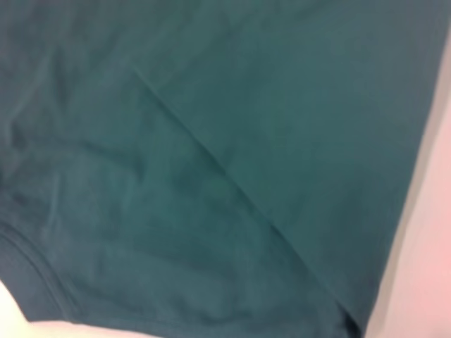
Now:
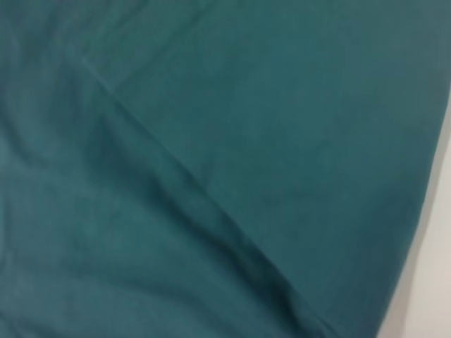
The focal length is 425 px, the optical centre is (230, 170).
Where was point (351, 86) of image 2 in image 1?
[361, 93]
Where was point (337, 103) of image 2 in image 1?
[349, 107]
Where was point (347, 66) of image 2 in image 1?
[358, 77]
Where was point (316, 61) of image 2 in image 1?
[332, 73]
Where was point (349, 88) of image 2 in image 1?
[359, 95]
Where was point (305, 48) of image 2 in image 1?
[323, 62]
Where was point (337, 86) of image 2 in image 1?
[349, 94]
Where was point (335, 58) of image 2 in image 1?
[348, 70]
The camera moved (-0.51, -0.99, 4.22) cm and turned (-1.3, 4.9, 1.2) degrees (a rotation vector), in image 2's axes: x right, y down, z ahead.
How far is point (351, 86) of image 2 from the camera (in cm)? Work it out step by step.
In image 1: (361, 93)
Lens distortion: small
Corrected for the turn = (361, 93) rotated by (1.3, -4.9, -1.2) degrees = (321, 83)
Disparity in x = 321 − 351 = -30 px
Pixels from centre = 321 − 230 = 91 px
Depth = (focal length × move right − pixels from centre × move ahead) / disparity = (425 × (-0.51) − 91 × 4.22) / (-30) = (-216.75 − 384.02) / (-30) = -600.77 / (-30) = 20.0 cm
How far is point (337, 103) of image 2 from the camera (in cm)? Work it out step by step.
In image 1: (349, 107)
Lens distortion: small
Corrected for the turn = (349, 107) rotated by (1.3, -4.9, -1.2) degrees = (310, 96)
Disparity in x = 310 − 337 = -27 px
Pixels from centre = 310 − 230 = 80 px
Depth = (focal length × move right − pixels from centre × move ahead) / disparity = (425 × (-0.51) − 80 × 4.22) / (-27) = (-216.75 − 337.6) / (-27) = -554.35 / (-27) = 20.5 cm
